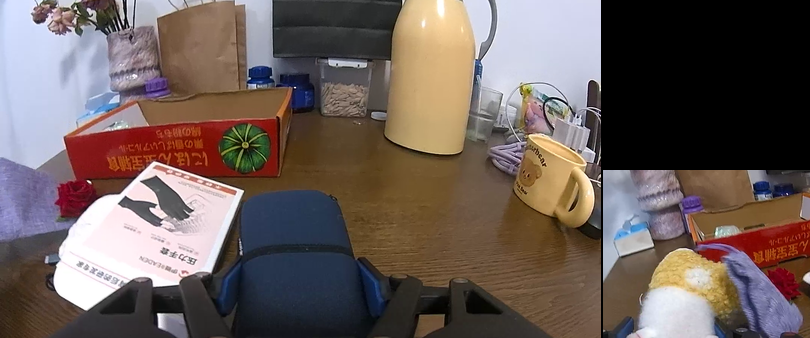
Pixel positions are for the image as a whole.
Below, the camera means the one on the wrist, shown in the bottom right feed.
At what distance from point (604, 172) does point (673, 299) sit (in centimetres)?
65.1

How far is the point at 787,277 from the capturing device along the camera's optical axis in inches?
10.56

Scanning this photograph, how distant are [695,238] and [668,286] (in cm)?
20.6

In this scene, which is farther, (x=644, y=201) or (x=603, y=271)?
(x=603, y=271)

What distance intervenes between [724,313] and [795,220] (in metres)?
0.49

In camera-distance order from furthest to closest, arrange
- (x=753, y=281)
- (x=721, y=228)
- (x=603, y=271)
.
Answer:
(x=603, y=271) → (x=721, y=228) → (x=753, y=281)

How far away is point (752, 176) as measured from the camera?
677mm

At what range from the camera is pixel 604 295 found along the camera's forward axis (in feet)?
1.22

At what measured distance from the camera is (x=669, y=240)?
1.994ft

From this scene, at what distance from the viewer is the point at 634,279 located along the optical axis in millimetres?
416

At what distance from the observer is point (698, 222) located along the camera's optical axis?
538 mm

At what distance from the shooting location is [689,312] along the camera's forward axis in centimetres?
12.3

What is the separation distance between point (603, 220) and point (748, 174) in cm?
49.7

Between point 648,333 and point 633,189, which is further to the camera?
point 633,189

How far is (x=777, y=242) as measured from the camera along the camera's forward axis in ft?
1.11

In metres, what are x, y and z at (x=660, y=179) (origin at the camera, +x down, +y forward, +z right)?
(-0.197, 0.537, -0.114)

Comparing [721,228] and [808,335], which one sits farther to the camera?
[721,228]

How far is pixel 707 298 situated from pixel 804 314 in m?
0.16

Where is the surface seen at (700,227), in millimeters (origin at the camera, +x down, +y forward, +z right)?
(-66, 543, -14)

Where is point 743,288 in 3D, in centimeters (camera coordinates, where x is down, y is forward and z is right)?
(2.2, 13.9, 2.4)

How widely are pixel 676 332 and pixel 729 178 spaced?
21.91 inches

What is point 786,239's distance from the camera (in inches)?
13.34

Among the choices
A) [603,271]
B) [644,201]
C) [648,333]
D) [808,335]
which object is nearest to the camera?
[648,333]
